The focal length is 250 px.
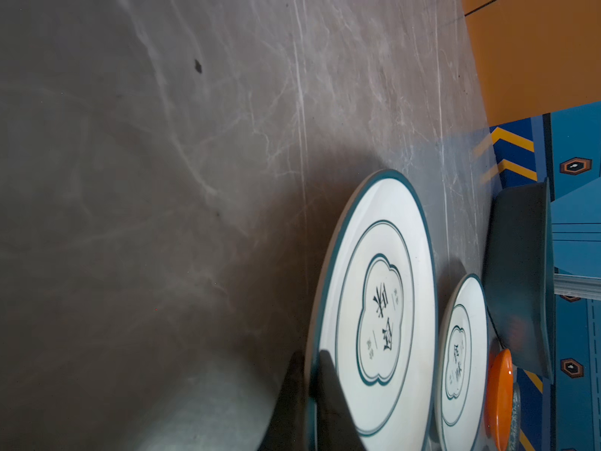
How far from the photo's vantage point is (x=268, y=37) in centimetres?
11.4

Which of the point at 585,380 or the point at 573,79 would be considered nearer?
the point at 573,79

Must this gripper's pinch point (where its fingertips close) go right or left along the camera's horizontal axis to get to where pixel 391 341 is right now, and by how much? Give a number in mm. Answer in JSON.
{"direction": "right", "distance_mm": 59}

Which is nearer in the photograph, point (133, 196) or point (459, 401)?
point (133, 196)

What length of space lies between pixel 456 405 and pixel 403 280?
20.0 centimetres

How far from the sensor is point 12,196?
64mm

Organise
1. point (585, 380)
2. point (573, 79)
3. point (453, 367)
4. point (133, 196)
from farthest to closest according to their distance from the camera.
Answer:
point (585, 380) → point (573, 79) → point (453, 367) → point (133, 196)

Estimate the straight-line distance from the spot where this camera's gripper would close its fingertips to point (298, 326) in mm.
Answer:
31

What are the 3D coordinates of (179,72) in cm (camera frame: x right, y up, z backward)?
(-4.2, 5.0, -8.9)

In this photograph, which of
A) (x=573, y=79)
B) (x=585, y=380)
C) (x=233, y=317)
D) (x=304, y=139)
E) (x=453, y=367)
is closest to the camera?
(x=233, y=317)

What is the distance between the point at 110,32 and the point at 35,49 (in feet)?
0.062

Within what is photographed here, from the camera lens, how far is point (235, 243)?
103 mm

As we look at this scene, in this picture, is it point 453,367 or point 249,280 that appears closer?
point 249,280

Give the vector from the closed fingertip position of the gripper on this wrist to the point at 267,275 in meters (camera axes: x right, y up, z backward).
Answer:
(-0.018, 0.029, -0.019)

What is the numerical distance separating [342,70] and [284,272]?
117 millimetres

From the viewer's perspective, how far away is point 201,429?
9.5cm

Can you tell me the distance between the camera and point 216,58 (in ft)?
0.321

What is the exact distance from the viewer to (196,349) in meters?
0.093

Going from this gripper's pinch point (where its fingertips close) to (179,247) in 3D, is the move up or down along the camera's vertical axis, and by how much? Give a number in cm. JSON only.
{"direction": "up", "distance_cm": 4.2}

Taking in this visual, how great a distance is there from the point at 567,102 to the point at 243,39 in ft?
1.824

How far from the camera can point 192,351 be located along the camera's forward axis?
92 millimetres

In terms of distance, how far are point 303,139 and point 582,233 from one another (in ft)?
2.703

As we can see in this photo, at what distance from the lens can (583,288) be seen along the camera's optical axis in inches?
27.34

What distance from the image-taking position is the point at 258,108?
0.361 ft

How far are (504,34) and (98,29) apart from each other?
1.670 ft

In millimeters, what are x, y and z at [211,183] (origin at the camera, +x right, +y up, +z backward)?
(-33, 15, -97)

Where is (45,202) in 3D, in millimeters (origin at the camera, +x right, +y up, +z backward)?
(-66, 6, -68)
